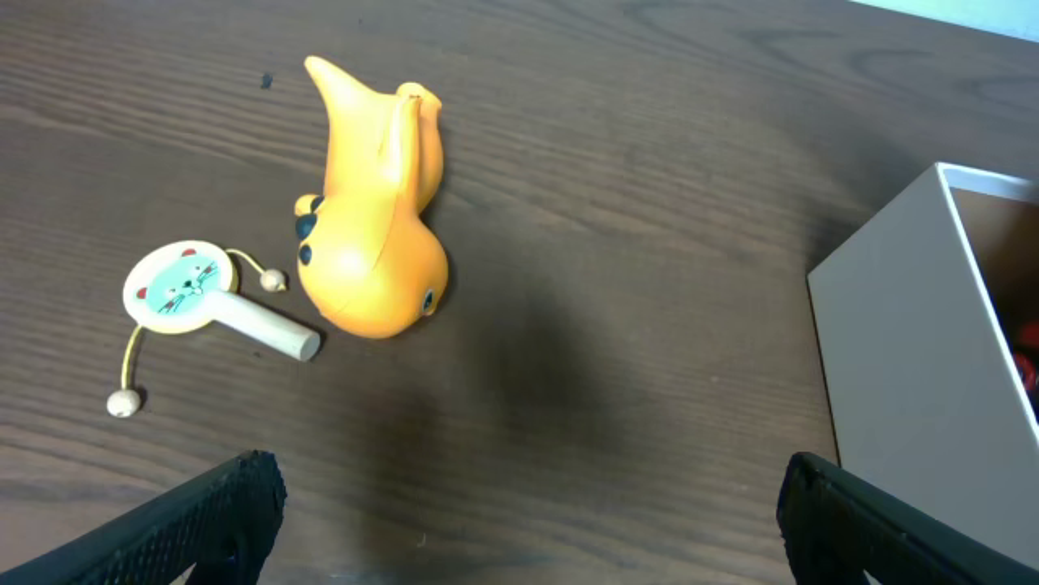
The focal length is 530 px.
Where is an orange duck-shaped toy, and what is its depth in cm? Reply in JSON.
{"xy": [374, 259], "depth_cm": 22.1}
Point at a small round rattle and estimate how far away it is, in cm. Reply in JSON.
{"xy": [182, 283], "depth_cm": 26.0}
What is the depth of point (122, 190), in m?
0.289
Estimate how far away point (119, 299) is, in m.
0.259
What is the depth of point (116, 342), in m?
0.248
